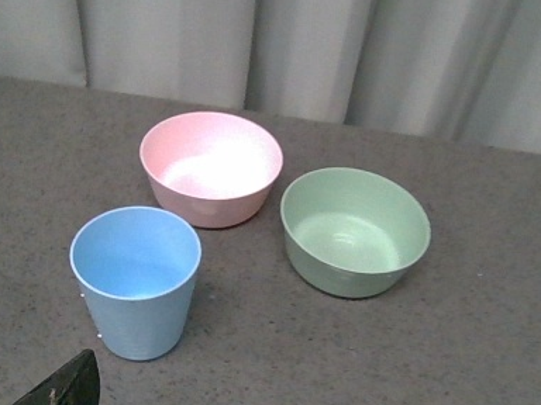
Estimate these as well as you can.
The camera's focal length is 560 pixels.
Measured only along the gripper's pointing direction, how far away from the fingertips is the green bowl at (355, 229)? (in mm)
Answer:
approximately 357 mm
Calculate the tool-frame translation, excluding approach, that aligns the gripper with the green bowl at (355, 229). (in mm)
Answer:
right: 62 mm and down: 170 mm
